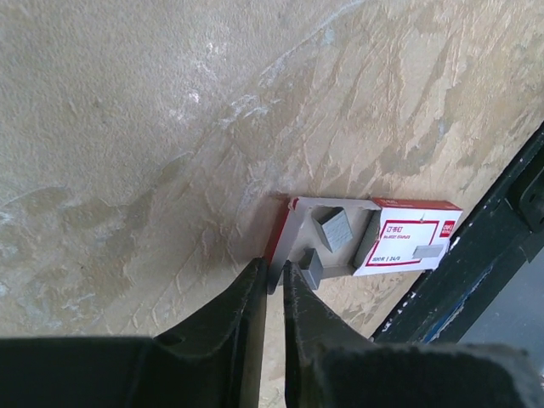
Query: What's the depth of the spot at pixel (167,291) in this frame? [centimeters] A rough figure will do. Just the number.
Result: 14
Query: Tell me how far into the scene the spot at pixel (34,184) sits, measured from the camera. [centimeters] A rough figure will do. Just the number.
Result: 10
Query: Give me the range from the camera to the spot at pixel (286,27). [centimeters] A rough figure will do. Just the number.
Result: 11
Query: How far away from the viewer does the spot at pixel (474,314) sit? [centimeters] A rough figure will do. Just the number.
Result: 29
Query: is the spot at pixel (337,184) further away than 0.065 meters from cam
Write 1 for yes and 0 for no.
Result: 1
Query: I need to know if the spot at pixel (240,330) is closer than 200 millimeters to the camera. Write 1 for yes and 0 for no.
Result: 1
